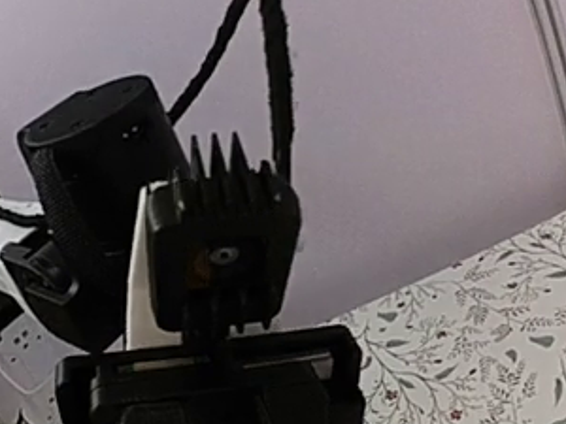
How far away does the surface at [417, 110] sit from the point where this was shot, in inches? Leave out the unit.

33.4

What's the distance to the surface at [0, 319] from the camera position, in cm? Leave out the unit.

51.3

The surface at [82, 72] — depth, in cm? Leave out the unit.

77.0

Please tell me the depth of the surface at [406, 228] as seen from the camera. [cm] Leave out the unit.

91.5

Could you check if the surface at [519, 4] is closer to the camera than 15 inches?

Nope

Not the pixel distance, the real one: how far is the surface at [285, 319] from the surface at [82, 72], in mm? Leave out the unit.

457

